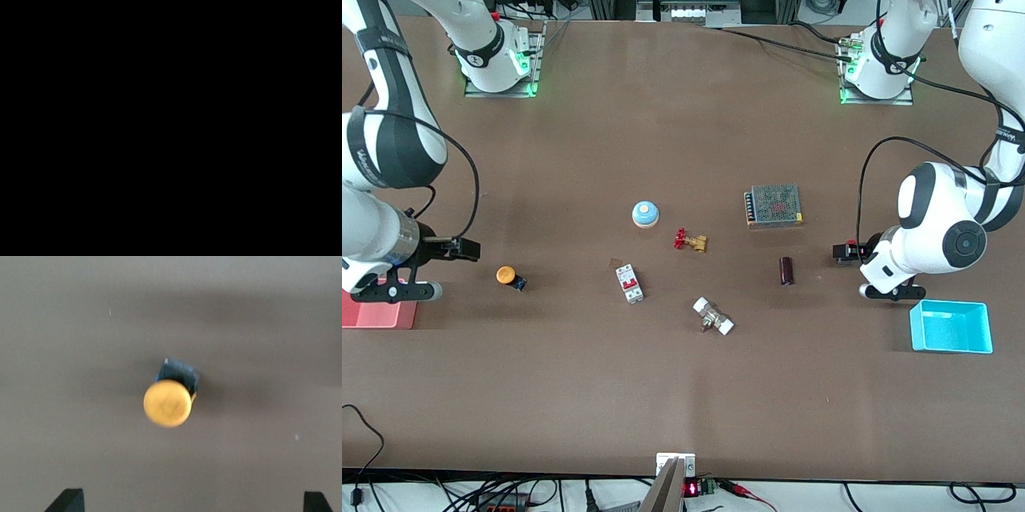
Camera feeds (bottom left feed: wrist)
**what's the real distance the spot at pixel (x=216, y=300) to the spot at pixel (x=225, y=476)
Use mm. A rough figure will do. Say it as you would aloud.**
one hundred ninety-two millimetres

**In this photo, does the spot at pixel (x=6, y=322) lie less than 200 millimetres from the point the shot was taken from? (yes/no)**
no

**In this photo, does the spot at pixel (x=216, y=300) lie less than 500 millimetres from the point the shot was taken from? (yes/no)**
yes

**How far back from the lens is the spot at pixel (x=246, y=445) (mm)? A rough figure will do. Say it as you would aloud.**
three hundred ninety-six millimetres

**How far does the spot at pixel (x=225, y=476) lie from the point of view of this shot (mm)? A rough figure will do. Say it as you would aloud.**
four hundred eleven millimetres

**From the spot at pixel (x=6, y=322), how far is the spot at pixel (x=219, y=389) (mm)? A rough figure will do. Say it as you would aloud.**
two hundred nineteen millimetres

